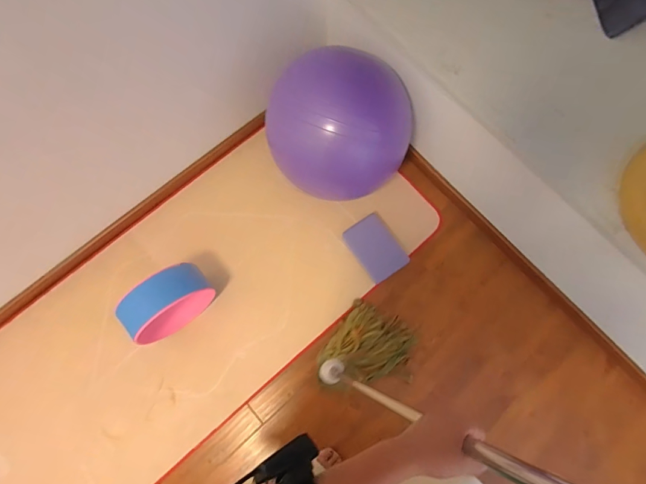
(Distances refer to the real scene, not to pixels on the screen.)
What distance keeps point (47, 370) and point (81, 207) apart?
2.218ft

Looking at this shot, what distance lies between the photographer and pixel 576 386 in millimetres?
1247

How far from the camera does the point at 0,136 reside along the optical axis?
44.99 inches

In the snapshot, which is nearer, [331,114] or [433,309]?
[331,114]

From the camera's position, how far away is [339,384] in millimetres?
1205

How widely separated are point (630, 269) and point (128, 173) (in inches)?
79.48

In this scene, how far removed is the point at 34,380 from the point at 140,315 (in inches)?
21.94

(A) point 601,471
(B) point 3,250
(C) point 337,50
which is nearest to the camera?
(C) point 337,50

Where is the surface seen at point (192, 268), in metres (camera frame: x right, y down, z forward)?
(-0.394, 0.082, 1.113)

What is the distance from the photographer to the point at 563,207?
123.3 cm

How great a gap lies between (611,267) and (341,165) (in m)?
0.97

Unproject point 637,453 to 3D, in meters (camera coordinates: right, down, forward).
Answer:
(1.054, 0.709, 1.200)

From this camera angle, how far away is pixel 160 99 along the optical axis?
5.276ft

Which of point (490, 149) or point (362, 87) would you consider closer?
point (362, 87)

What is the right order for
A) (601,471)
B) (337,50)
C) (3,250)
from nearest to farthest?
(337,50) < (601,471) < (3,250)

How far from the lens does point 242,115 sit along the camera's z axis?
6.129 ft

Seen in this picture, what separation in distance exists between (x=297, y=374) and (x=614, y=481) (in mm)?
1101

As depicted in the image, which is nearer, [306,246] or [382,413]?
[382,413]

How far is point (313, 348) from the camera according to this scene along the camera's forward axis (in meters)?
1.27

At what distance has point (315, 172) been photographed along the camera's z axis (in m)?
1.26

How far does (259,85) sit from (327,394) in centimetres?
141.0

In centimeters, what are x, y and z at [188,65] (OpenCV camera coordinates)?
(-55.6, -72.8, 155.6)

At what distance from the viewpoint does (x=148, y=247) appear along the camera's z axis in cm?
131.7
